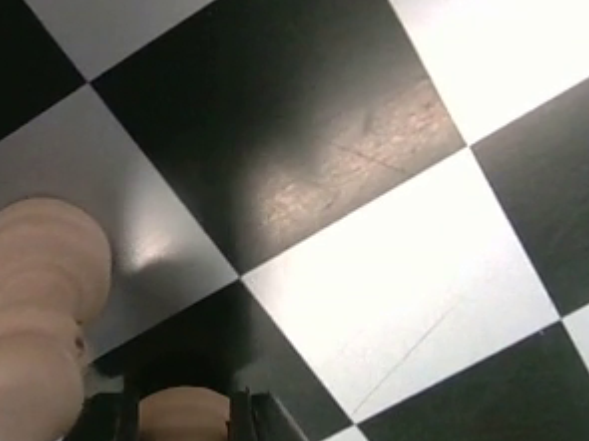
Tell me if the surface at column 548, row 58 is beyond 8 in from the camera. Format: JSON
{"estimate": false}
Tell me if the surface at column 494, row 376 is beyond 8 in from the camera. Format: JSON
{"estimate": false}
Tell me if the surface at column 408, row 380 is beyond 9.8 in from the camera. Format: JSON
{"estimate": false}
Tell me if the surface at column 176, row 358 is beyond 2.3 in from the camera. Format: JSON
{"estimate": true}
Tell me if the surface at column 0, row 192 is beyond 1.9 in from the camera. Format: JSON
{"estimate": true}
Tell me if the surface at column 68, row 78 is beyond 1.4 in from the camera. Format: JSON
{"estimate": true}
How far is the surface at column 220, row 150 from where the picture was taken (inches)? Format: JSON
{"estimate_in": 3.5}
